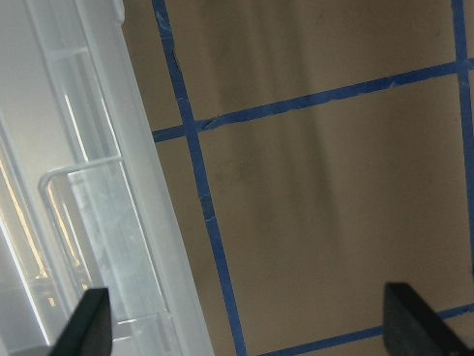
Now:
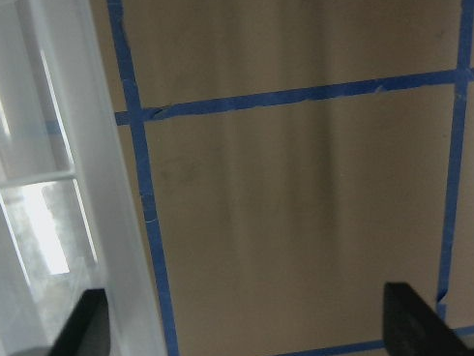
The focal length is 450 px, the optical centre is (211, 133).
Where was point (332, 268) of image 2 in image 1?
[373, 249]
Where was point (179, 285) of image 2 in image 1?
[239, 277]
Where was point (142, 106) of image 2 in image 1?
[195, 119]
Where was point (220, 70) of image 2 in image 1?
[256, 82]
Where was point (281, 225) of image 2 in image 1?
[323, 213]
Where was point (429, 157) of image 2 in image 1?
[444, 139]
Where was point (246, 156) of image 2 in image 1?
[286, 154]
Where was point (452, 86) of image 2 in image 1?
[455, 76]
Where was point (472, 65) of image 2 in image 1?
[469, 56]
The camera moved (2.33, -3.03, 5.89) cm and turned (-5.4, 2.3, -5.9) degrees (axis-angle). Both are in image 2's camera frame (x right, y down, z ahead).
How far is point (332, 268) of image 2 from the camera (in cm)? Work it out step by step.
In image 1: (373, 249)
Lens distortion: small
Without the rotation = (373, 249) rotated by (5.4, -2.3, 5.9) degrees = (340, 218)
Disparity in y = 218 − 268 = -50 px
Pixels from centre = 218 − 133 = 85 px
Depth = (focal length × move down − pixels from centre × move ahead) ÷ disparity = (450 × (-3.03) − 85 × 5.89) ÷ (-50) = (-1363.5 − 500.65) ÷ (-50) = -1864.15 ÷ (-50) = 37.3 cm
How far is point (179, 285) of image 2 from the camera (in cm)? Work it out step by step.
In image 1: (239, 277)
Lens distortion: small
Without the rotation = (239, 277) rotated by (5.4, -2.3, 5.9) degrees = (208, 233)
Disparity in y = 233 − 285 = -52 px
Pixels from centre = 233 − 133 = 100 px
Depth = (focal length × move down − pixels from centre × move ahead) ÷ disparity = (450 × (-3.03) − 100 × 5.89) ÷ (-52) = (-1363.5 − 589) ÷ (-52) = -1952.5 ÷ (-52) = 37.5 cm
